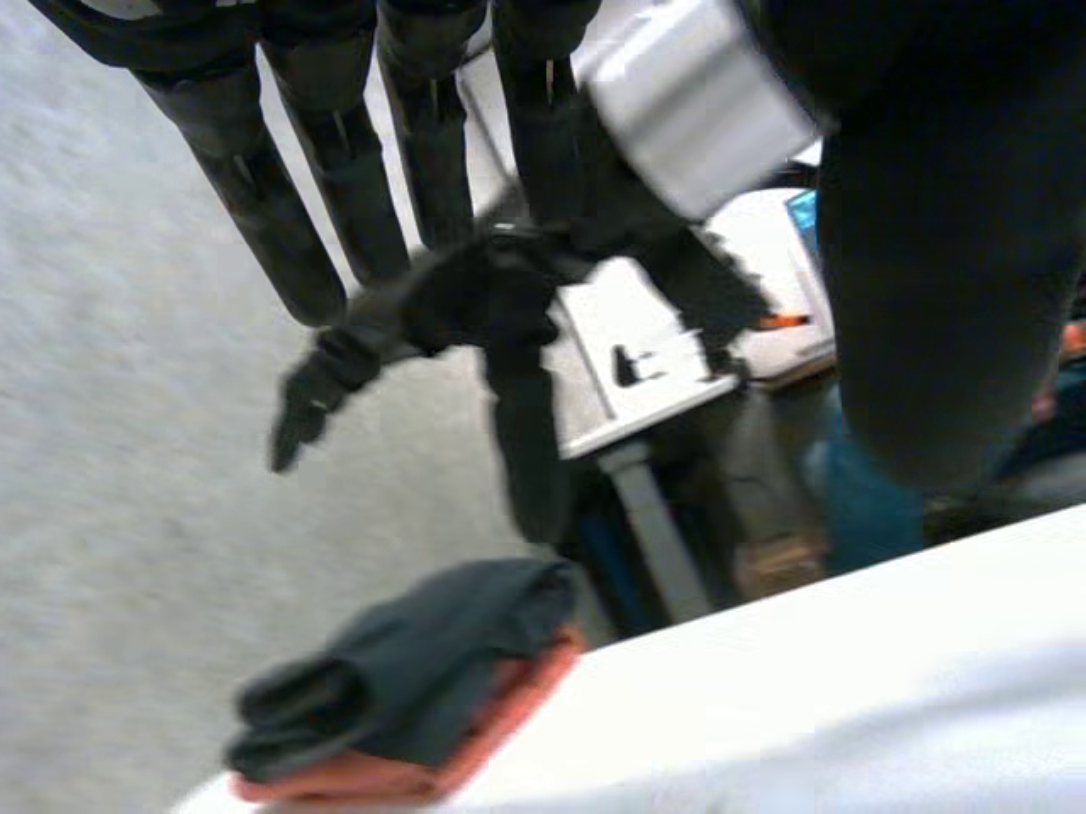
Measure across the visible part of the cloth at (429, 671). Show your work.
Physical size: about 27.9 cm
Edges: (252, 781), (572, 583)
Apparent size = sqrt((572 - 252)^2 + (781 - 583)^2) = 376 px
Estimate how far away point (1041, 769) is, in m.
0.250
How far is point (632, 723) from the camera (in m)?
0.420
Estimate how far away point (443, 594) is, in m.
0.484
